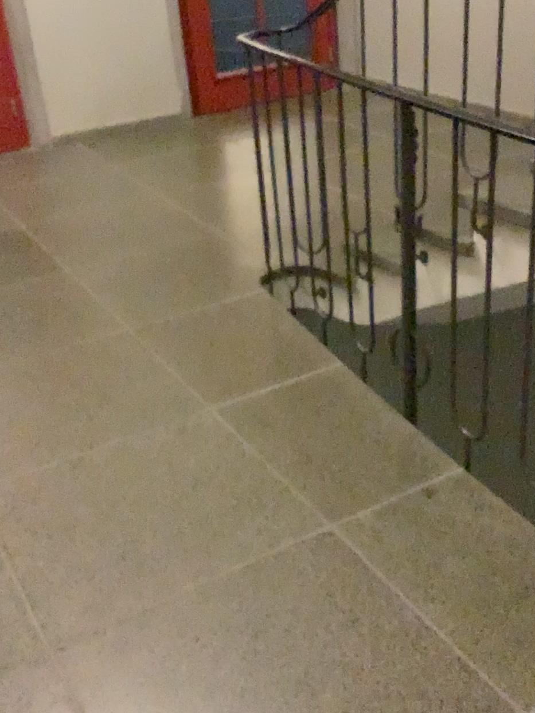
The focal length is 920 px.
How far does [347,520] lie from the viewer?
2252 mm

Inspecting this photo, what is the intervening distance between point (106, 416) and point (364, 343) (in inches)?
33.3

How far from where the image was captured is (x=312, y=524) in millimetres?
2251

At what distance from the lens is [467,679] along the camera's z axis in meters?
1.77

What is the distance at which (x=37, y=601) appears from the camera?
81.8 inches

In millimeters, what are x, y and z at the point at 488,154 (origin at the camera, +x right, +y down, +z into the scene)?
(538, -490, 2199)

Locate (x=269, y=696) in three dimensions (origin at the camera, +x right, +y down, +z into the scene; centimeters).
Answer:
(1, 65, 178)

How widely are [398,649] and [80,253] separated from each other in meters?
2.59

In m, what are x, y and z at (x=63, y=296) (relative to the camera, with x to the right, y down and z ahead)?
(-0.78, -0.23, 3.59)

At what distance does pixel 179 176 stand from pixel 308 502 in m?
2.95

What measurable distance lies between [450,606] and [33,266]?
2.56 m

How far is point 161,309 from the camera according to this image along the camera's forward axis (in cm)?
340

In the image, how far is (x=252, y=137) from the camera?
3.39 m

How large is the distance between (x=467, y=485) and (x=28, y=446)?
4.03 feet

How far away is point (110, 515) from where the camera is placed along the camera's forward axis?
7.68 feet

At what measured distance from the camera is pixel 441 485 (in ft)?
7.63

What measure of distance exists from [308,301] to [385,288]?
1.01ft

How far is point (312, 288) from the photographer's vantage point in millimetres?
3387
